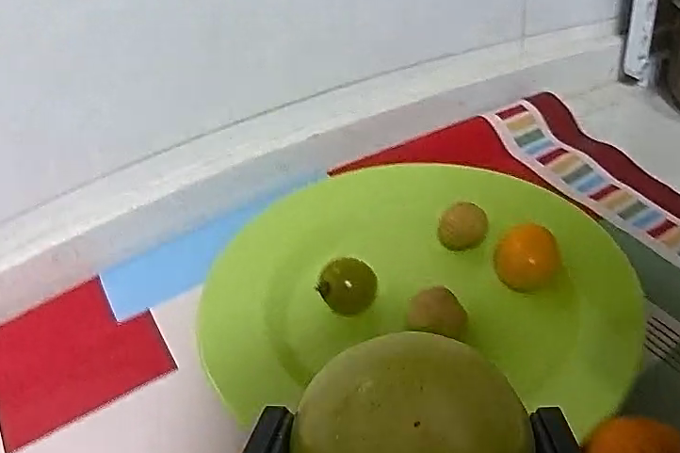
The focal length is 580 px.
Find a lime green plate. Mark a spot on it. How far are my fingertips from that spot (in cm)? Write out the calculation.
Where the fingertips would meet: at (410, 422), depth ~ 13.1 cm
Lime green plate: at (566, 345), depth ~ 26.7 cm
Ahead = object depth - fingertip depth = 26.7 - 13.1 = 13.6 cm
Right of the fingertips ~ 7.4 cm
Down from the fingertips ~ 0.0 cm
Total distance = sqrt(ahead**2 + right**2 + down**2) = sqrt(13.6**2 + 7.4**2 + 0.0**2) = 15.5 cm
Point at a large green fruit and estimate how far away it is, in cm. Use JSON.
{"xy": [409, 433], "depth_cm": 9.3}
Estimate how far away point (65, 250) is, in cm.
28.7
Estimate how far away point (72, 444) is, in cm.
23.3
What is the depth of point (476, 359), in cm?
10.7
